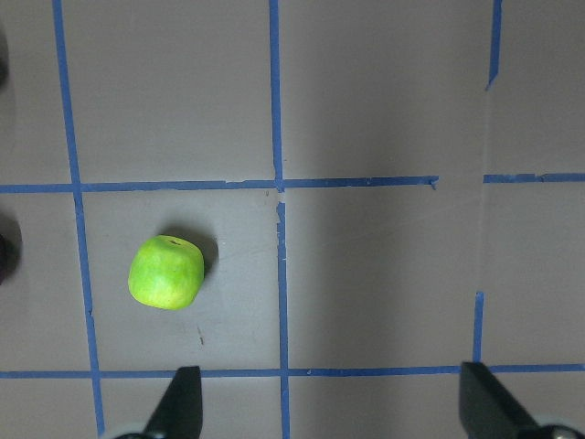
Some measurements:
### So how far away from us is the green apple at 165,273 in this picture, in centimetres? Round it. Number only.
44

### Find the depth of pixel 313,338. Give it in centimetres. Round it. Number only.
53

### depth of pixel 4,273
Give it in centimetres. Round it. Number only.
51

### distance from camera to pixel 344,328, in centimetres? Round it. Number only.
53

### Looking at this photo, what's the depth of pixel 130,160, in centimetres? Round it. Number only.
50

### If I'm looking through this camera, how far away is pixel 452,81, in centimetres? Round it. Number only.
47

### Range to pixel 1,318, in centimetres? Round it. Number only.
53

